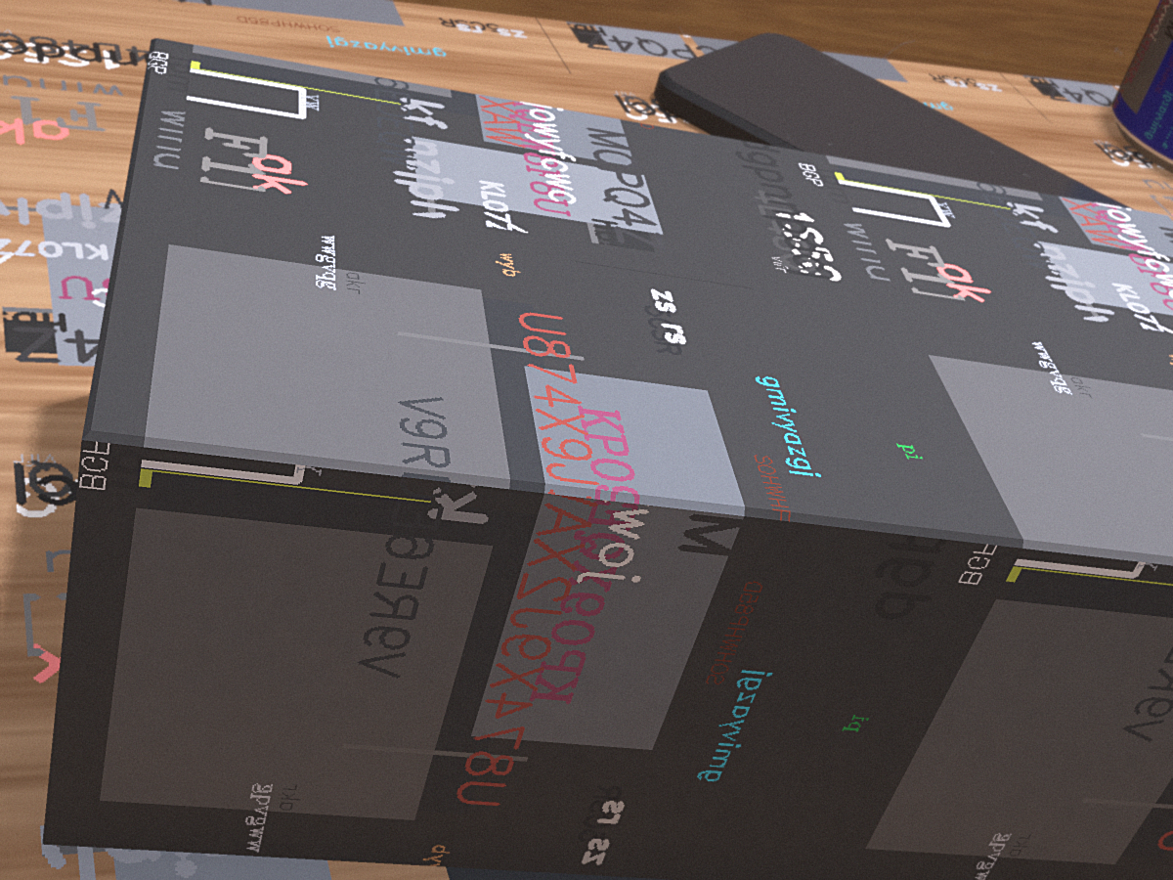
[request] Could you figure out which of the surface at (449,82) and the surface at (155,397) is farther away?
A) the surface at (155,397) B) the surface at (449,82)
[reply] B) the surface at (449,82)
[request] Could you figure out which of the box at pixel (611,502) and the surface at (1063,723) is farther away?
A) the surface at (1063,723) B) the box at pixel (611,502)
[reply] A) the surface at (1063,723)
[request] Could you figure out which of the surface at (582,709) and the surface at (848,46) is farther away?
A) the surface at (582,709) B) the surface at (848,46)
[reply] B) the surface at (848,46)
[request] What's the distance from my viewpoint to the surface at (561,409)?
A) 56 millimeters B) 107 millimeters C) 386 millimeters D) 203 millimeters
[reply] D) 203 millimeters
[request] What depth does the camera see the surface at (877,512) at?
A) 203 millimeters B) 405 millimeters C) 286 millimeters D) 572 millimeters
[reply] A) 203 millimeters
[request] Q: distance between the surface at (449,82) and the box at pixel (611,502)?
A) 261 millimeters B) 175 millimeters
[reply] A) 261 millimeters
[request] Any idea how far the surface at (848,46) is from the surface at (582,709)?
A) 791 millimeters B) 401 millimeters
[reply] B) 401 millimeters
